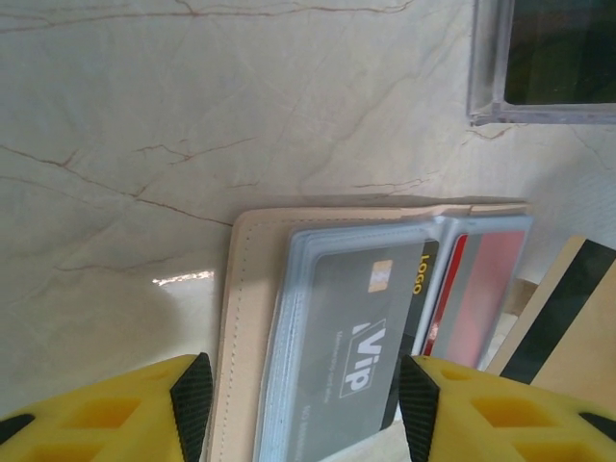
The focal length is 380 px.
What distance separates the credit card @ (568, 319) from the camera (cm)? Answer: 16.6 cm, roughly.
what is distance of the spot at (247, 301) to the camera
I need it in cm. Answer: Somewhere near 10.9 cm.
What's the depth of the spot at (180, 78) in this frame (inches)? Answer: Approximately 3.1 in.
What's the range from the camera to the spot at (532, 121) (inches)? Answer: Somewhere near 5.2 in.
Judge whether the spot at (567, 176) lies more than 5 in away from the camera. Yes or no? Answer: yes
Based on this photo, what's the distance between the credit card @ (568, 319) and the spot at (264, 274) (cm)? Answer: Around 14.4 cm.
